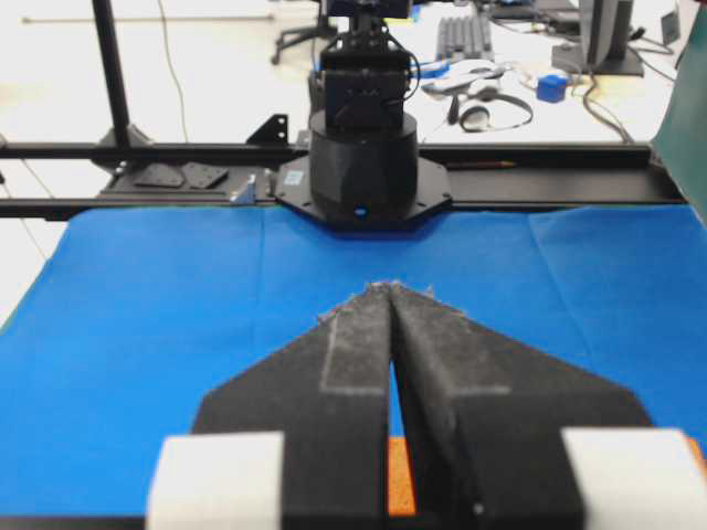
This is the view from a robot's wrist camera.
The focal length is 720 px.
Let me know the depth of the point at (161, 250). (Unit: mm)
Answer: 572
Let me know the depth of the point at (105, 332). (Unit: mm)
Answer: 486
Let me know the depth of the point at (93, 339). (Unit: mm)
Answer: 481
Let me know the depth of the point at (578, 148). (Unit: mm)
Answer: 715
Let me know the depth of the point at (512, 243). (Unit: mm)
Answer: 576
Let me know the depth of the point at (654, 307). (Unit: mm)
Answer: 497
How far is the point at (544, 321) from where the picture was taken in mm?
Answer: 488
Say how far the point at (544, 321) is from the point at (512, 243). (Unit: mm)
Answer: 106
